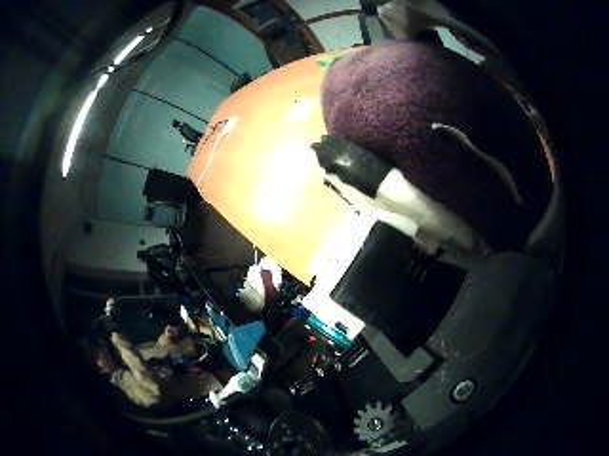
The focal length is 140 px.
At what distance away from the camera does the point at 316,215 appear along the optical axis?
1.640 ft

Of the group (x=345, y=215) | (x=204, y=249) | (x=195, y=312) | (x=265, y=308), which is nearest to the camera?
(x=345, y=215)

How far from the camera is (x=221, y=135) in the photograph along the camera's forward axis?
1.15m

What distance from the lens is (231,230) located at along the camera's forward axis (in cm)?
233.0

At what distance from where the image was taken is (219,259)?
7.886 feet

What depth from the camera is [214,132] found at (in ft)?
4.41

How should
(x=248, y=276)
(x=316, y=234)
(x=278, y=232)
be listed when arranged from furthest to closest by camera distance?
(x=248, y=276) → (x=278, y=232) → (x=316, y=234)

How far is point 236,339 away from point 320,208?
652 mm

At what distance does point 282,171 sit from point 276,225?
24.1cm

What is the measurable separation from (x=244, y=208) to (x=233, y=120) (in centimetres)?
102.3

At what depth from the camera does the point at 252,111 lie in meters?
0.92

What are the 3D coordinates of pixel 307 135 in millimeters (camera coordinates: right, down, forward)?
(25, -391, 575)

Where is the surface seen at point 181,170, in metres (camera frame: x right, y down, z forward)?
(-4.395, -1.973, 4.065)

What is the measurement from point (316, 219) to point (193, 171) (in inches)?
73.83

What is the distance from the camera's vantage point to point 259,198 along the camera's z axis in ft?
2.20

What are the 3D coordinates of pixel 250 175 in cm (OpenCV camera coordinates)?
(-28.4, -26.6, 74.4)

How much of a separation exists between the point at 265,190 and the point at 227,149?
0.70 metres

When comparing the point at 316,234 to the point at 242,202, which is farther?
the point at 242,202

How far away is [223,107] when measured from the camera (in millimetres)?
1446

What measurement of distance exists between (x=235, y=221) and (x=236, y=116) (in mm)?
1050

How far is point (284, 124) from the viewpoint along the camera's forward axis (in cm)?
67.2

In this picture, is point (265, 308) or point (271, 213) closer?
point (271, 213)
